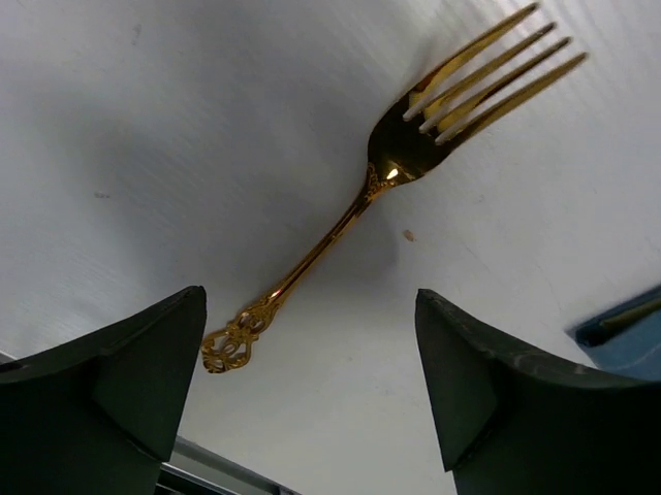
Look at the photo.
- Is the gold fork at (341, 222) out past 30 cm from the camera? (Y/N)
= N
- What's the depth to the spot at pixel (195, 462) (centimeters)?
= 28.3
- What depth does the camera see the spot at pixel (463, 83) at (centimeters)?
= 12.3
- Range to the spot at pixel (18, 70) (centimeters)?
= 13.0
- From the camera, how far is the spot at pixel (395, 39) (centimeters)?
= 11.9
